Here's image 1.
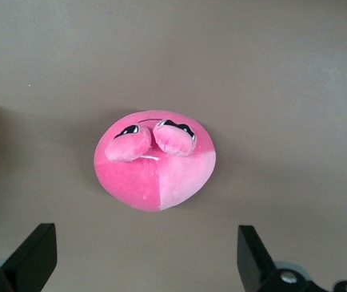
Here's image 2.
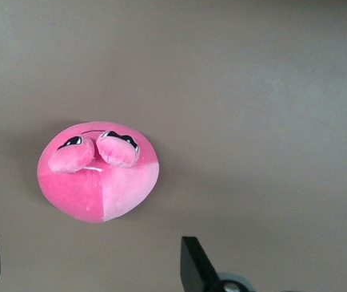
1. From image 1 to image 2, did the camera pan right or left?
right
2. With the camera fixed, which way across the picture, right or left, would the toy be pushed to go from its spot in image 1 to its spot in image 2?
left
